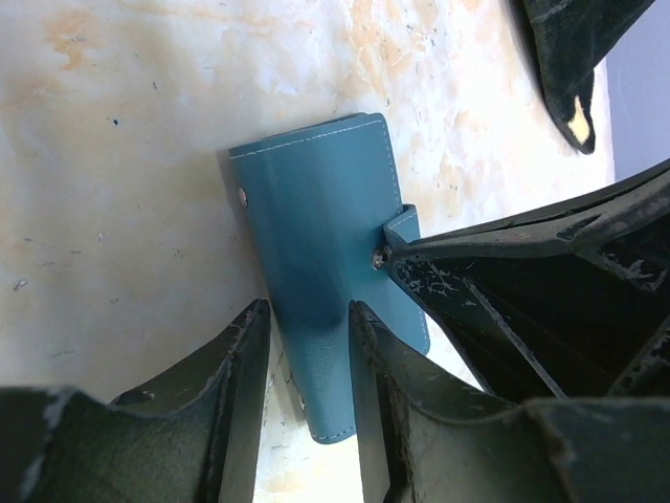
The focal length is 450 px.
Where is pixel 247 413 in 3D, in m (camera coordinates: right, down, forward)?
(-0.019, 0.035, 0.096)

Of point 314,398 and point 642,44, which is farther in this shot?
point 642,44

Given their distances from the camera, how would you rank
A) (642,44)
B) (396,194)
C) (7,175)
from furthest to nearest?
(642,44)
(396,194)
(7,175)

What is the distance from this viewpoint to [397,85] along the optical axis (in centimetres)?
21.1

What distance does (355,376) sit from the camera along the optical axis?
4.61 inches

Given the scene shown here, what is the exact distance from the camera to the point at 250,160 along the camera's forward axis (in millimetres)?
137

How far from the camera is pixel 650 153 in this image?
53.8cm

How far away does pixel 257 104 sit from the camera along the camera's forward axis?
0.498ft

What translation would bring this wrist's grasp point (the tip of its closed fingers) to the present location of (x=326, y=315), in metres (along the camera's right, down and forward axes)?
(0.007, 0.002, 0.005)

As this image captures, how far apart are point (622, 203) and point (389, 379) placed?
57 millimetres

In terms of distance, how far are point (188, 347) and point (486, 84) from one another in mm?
236

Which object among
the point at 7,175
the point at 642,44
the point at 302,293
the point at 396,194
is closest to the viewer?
the point at 7,175

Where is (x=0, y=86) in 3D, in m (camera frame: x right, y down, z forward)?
(-0.077, -0.038, 0.098)

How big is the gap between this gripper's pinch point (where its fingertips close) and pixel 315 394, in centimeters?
3.2

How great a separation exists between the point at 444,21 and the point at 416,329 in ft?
0.541

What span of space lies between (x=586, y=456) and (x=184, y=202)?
122 millimetres

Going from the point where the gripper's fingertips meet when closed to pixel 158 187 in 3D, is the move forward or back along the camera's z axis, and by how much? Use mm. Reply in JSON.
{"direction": "back", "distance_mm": 22}

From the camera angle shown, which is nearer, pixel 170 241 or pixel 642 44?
pixel 170 241

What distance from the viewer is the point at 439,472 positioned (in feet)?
0.182

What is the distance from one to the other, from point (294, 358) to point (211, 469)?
94 mm

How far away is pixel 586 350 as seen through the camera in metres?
0.113

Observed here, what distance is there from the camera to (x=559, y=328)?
0.117 metres

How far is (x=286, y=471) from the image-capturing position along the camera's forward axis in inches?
6.35

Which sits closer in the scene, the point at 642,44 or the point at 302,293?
the point at 302,293

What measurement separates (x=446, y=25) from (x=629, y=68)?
0.397 m

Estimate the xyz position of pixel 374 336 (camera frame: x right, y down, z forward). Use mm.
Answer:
(9, 20, 107)

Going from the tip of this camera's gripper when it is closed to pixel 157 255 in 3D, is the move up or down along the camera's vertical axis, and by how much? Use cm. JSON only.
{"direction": "up", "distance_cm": 1.8}
